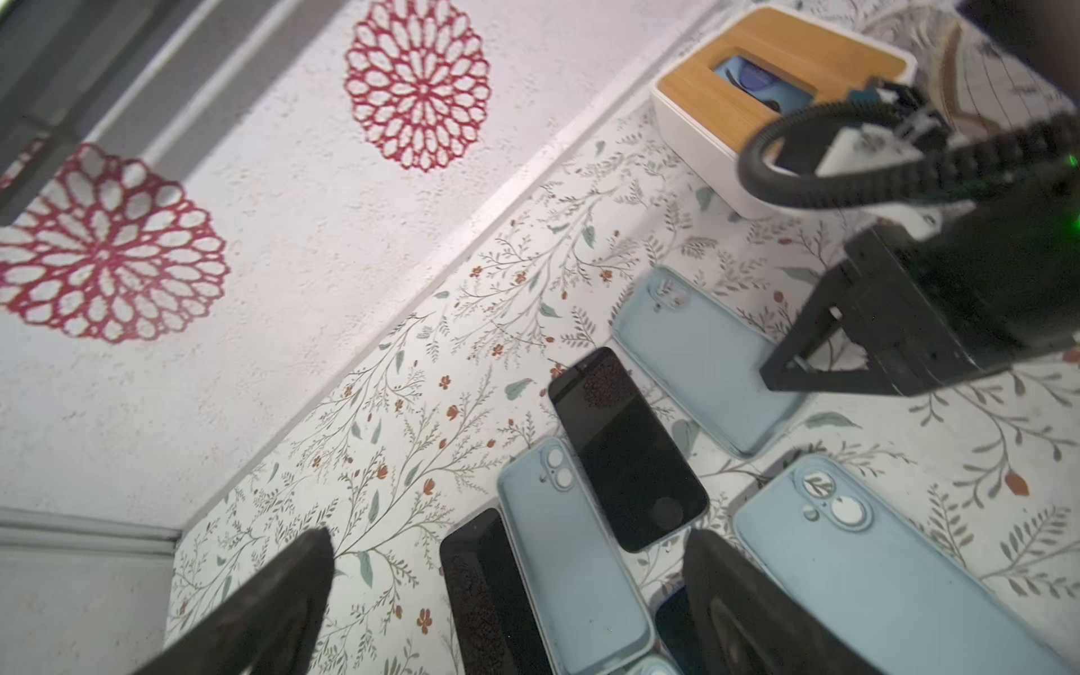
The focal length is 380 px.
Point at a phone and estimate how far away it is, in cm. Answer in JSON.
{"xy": [650, 493], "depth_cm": 28.2}
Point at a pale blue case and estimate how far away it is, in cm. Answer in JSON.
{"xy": [594, 622], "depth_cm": 26.7}
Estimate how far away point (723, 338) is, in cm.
30.5
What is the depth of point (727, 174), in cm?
32.6
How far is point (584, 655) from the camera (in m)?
0.261
